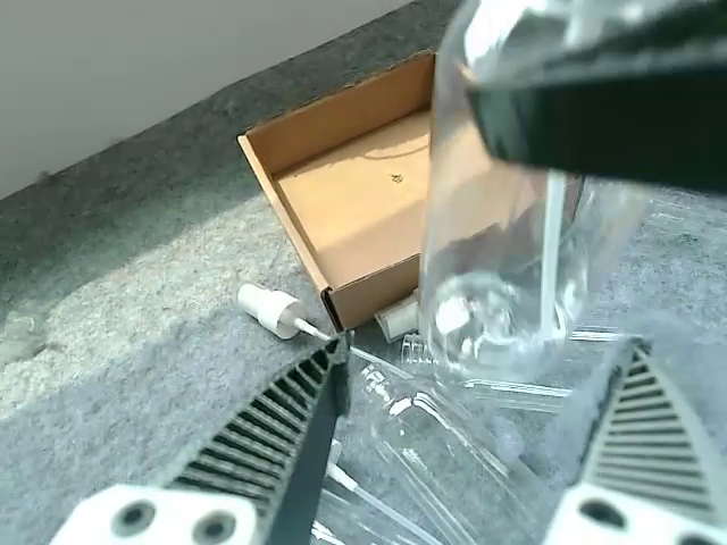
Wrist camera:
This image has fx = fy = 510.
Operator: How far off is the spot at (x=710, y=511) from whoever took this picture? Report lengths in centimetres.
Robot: 7.0 centimetres.
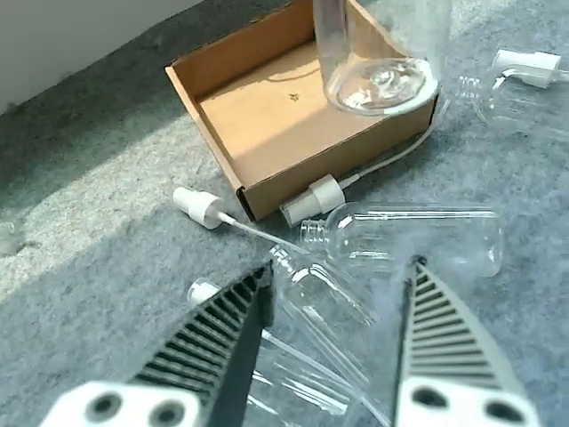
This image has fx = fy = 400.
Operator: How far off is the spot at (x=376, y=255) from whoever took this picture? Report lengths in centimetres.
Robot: 25.6 centimetres.
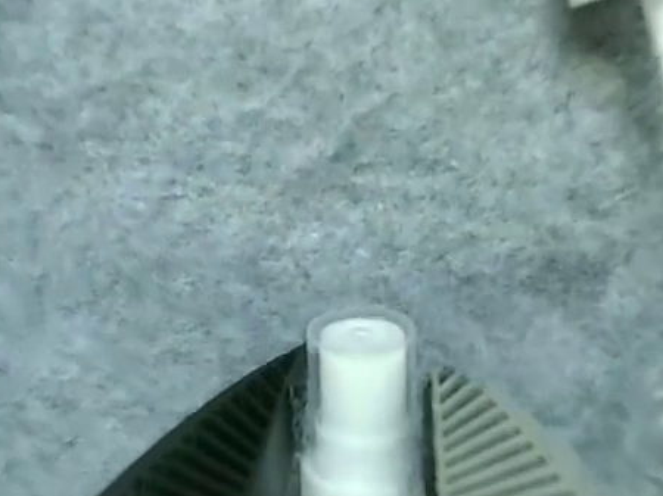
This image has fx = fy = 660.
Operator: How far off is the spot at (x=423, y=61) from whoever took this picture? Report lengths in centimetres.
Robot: 13.3 centimetres.
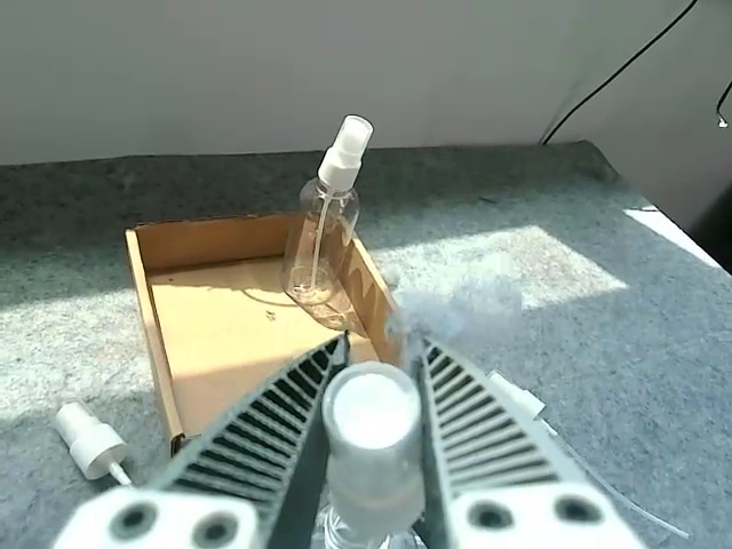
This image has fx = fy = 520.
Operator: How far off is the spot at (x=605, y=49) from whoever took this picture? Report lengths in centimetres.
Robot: 60.5 centimetres.
